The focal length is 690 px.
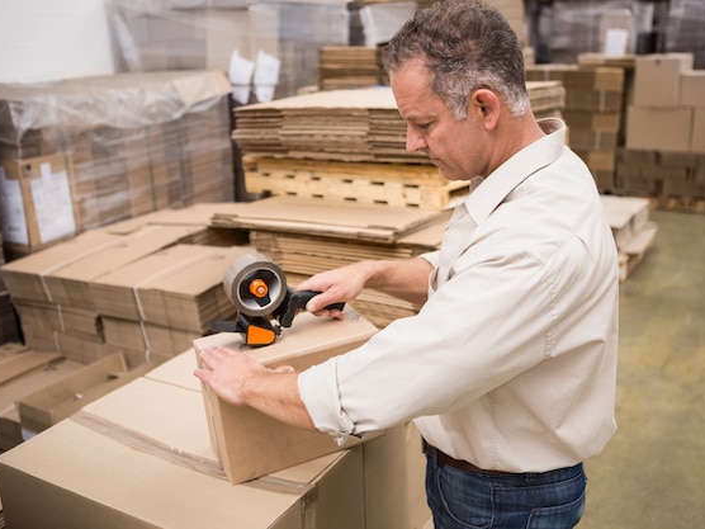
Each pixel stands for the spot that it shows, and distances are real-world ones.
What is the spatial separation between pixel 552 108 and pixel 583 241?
2.83 meters

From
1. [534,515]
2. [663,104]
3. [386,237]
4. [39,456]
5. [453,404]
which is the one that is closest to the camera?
[453,404]

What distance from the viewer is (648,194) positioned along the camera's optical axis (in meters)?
8.75

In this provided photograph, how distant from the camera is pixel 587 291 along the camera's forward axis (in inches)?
57.8

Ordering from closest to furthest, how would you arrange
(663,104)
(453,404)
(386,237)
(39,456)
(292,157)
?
(453,404) → (39,456) → (386,237) → (292,157) → (663,104)

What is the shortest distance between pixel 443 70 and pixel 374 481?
50.4 inches

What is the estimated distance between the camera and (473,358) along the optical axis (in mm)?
1381

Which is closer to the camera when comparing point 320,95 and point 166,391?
point 166,391

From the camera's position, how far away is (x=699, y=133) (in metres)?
7.99

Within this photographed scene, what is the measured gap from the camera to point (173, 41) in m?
5.91

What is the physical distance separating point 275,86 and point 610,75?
440cm

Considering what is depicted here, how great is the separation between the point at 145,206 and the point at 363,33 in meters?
3.94

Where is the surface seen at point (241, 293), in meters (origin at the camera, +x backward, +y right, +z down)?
(-1.84, -0.30, 0.08)

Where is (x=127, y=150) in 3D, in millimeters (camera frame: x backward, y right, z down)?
(-4753, -1551, -787)

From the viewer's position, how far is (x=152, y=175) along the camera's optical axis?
4.98m

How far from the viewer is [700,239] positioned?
7.34 metres

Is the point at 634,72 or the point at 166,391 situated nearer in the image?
the point at 166,391

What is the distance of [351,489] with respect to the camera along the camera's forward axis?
2020mm

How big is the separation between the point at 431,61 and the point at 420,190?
2.03m

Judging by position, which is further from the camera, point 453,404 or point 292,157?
point 292,157

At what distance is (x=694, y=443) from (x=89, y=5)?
17.6ft

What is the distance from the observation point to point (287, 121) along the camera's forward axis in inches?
149

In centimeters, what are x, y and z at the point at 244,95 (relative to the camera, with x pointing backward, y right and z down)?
(-588, -93, -144)
